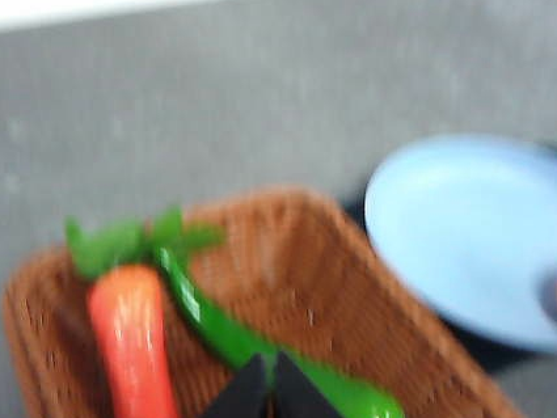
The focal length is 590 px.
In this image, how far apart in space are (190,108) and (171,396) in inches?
12.65

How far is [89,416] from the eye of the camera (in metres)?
0.286

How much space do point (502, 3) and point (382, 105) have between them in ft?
1.043

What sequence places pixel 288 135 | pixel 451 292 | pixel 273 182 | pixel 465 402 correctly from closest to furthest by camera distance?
1. pixel 465 402
2. pixel 451 292
3. pixel 273 182
4. pixel 288 135

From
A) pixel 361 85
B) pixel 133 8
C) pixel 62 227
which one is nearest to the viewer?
pixel 62 227

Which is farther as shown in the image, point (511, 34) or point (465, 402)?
point (511, 34)

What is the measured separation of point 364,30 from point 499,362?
440mm

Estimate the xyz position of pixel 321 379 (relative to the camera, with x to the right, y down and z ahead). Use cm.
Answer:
(2.2, 8.8, 30.5)

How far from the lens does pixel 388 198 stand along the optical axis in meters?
0.450

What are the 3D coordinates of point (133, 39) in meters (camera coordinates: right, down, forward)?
(-0.154, -0.179, 0.639)

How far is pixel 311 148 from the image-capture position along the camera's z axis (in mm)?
522

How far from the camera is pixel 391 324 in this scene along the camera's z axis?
1.059ft

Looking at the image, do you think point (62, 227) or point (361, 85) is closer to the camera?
point (62, 227)

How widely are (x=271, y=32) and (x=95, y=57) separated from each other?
19.4 cm

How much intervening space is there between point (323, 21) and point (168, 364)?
492mm

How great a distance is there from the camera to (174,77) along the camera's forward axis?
1.931 ft

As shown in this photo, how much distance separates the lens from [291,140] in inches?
20.77

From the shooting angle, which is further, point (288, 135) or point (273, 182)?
point (288, 135)

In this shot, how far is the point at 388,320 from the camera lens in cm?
32.5

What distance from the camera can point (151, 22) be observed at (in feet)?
2.200

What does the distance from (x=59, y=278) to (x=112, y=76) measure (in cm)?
31.1

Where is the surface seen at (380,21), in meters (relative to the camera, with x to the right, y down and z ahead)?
(0.121, -0.222, 0.713)

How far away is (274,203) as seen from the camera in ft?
1.223
